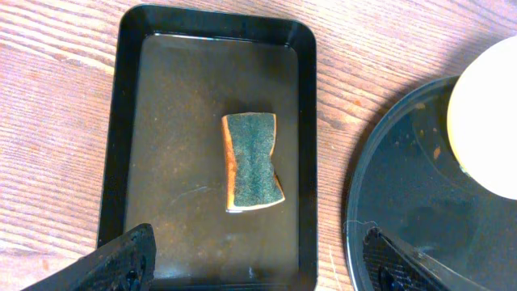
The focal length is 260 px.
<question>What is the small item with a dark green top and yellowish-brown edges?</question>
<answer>It looks like a kitchen sponge with a scouring pad.</answer>
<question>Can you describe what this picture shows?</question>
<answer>A sponge with a dark green top lies in a black rectangular tray on a wooden surface, next to a round dark tray or plate holding a white round item, with dark gripper fingers at the bottom edge.</answer>
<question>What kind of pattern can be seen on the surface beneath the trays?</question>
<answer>Wood grain</answer>
<question>Relative to the hand, does the sponge tray near (132, 121) fall on the left or right?</question>
<answer>Left.</answer>
